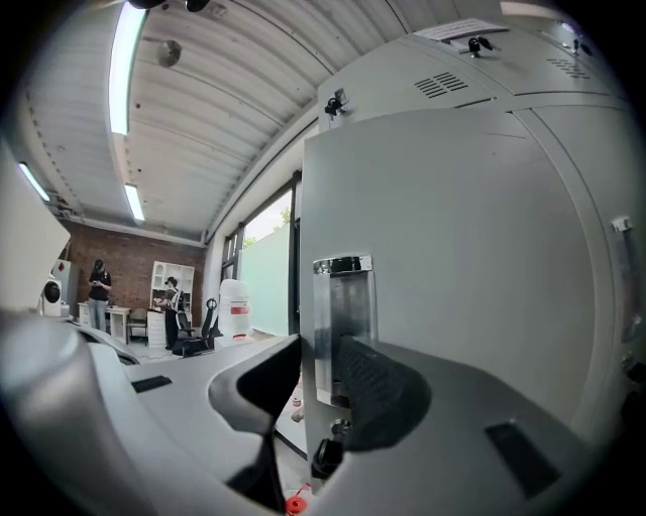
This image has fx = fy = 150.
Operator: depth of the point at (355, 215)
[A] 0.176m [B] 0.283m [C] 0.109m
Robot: C
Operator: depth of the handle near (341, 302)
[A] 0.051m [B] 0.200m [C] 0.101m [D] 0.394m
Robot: C
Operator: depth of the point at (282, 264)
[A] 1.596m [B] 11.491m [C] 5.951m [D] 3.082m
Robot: A
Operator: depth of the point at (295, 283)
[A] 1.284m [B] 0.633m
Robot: A
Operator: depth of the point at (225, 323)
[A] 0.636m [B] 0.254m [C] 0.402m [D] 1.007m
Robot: D
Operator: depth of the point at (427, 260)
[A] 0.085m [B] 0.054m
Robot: A
